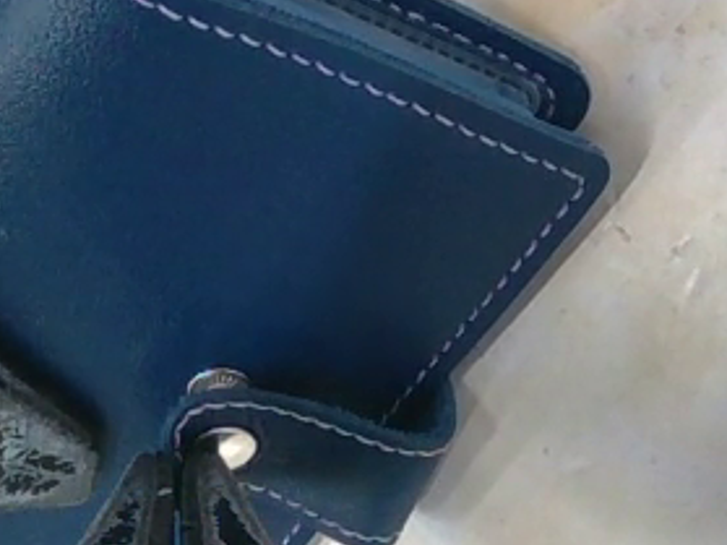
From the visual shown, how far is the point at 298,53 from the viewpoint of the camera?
0.378 feet

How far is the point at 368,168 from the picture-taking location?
0.124m

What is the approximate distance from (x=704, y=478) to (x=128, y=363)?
7.0 centimetres

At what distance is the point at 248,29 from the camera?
11.3 cm

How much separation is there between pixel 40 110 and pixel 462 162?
46 millimetres

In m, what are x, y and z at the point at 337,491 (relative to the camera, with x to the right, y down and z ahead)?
(-0.004, 0.029, 0.147)

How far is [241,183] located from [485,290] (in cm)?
3.3

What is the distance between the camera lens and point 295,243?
129mm

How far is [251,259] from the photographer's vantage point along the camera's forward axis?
0.129 meters

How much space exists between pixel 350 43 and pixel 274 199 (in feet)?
0.062

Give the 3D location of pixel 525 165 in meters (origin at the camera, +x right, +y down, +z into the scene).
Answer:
(0.017, -0.012, 0.129)

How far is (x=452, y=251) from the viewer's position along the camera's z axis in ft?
0.436

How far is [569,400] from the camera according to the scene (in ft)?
0.481

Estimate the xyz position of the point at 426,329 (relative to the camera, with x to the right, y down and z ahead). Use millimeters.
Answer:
(7, 7, 139)

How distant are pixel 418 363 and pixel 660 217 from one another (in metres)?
0.033

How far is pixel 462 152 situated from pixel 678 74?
1.16 inches

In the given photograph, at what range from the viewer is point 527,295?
0.487 feet

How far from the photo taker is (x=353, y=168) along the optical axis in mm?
124
